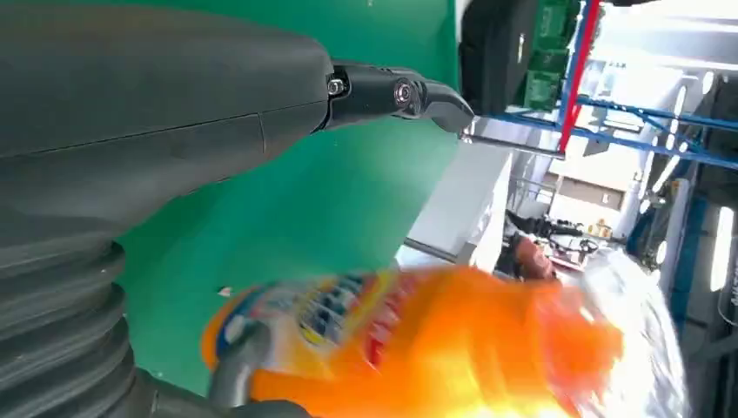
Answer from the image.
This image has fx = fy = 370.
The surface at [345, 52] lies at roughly 45.7 centimeters from the camera.
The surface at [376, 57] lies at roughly 51.0 centimeters from the camera.
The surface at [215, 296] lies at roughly 38.1 centimeters from the camera.
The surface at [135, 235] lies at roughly 29.0 centimeters from the camera.
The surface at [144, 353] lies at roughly 32.7 centimeters from the camera.
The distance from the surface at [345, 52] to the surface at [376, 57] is 6.6 centimeters.
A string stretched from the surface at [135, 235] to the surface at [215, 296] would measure 11.6 centimeters.
